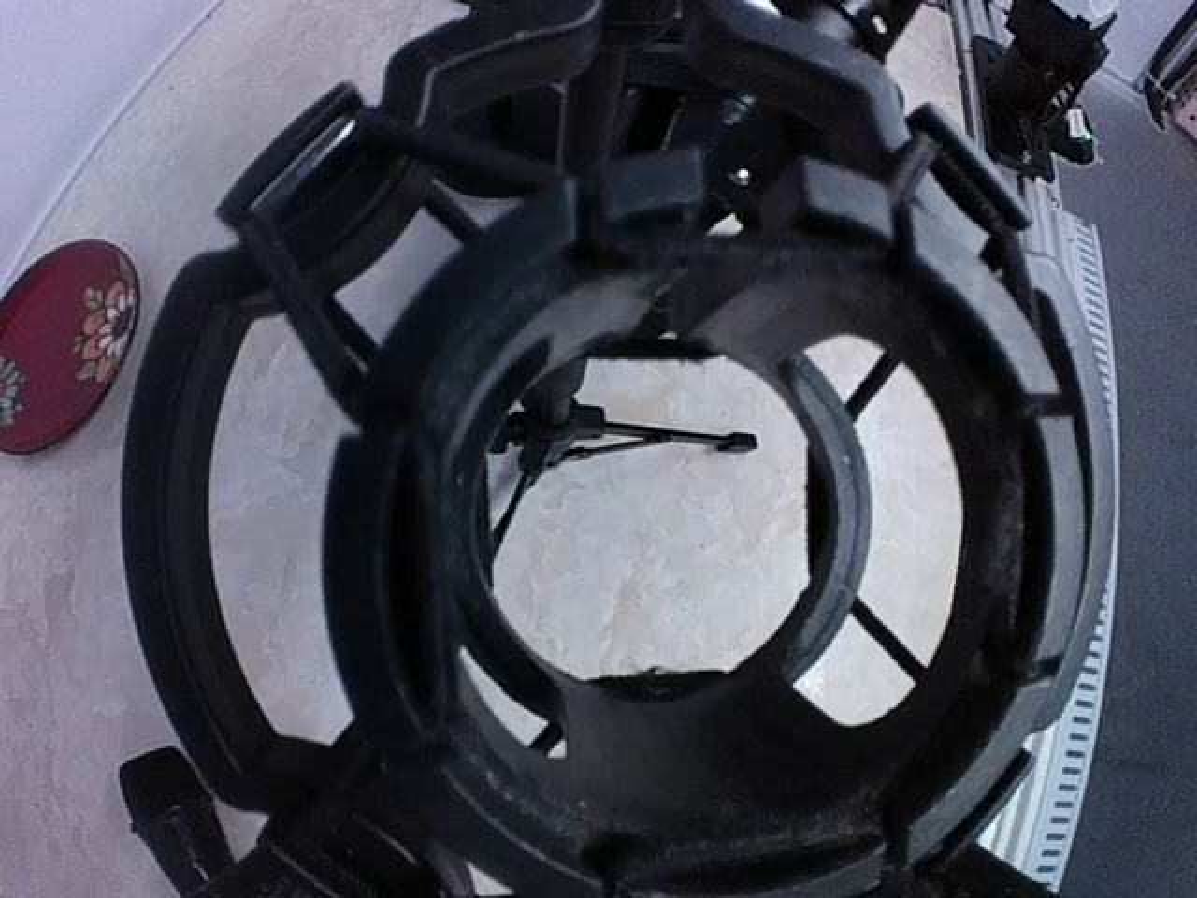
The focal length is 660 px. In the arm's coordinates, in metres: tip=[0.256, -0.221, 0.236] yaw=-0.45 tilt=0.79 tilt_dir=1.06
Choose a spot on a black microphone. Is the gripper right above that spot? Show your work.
Black microphone: pixel (173, 809)
Going straight down, the gripper lands at: (608, 777)
Error right in the picture ≈ -0.197 m
Error up in the picture ≈ -0.062 m
Picture right, in the arm's axes = (cos(yaw), sin(yaw)) = (cos(-0.45), sin(-0.45)) = (0.900, -0.435)
Picture up, in the arm's axes = (-sin(yaw), cos(yaw)) = (0.435, 0.900)
Move = error right × picture right + error up × picture up = -0.197 × (0.900, -0.435) + (-0.062) × (0.435, 0.900) = (-0.204, 0.030) m
New position = tip + move = (0.256, -0.221) + (-0.204, 0.030) = (0.052, -0.191) m
Distance to move = √((-0.204)² + 0.030²) = 0.206 m
Lined up (within 0.02 m)? 0.206 ≥ 0.02, so no
